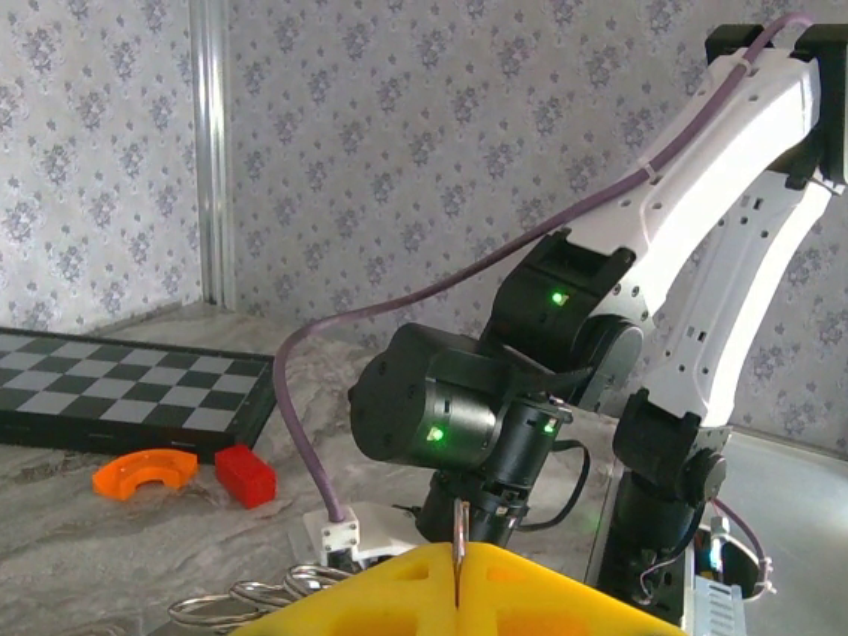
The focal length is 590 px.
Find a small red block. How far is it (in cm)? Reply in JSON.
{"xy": [245, 474], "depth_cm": 53.1}
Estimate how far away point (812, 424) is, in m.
0.760
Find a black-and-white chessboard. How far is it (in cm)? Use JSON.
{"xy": [39, 388], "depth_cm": 59.2}
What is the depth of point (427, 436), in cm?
27.7
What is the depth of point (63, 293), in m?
0.787
